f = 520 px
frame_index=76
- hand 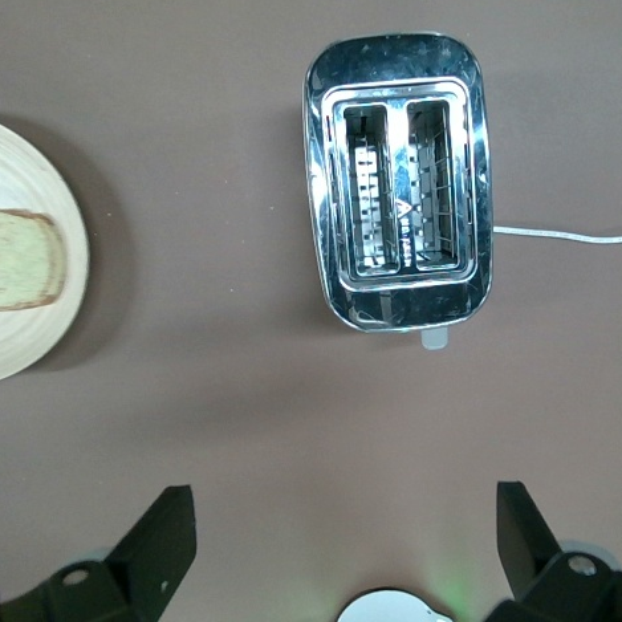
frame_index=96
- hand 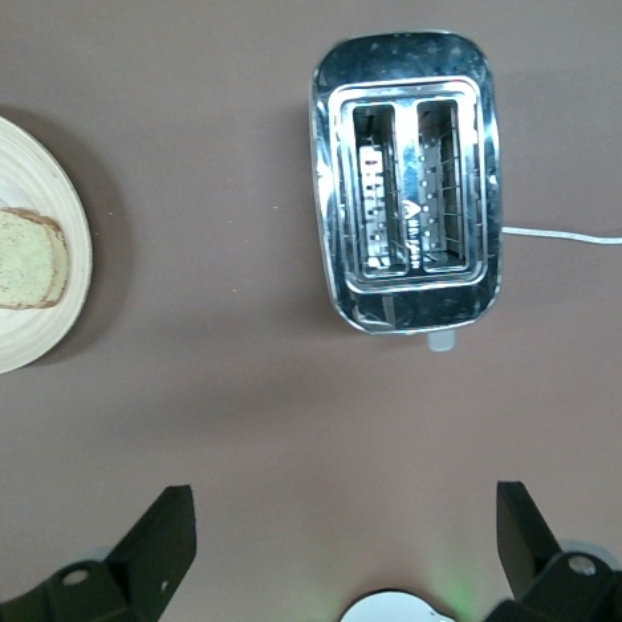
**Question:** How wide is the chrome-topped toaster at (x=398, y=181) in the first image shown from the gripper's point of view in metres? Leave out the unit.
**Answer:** 0.154

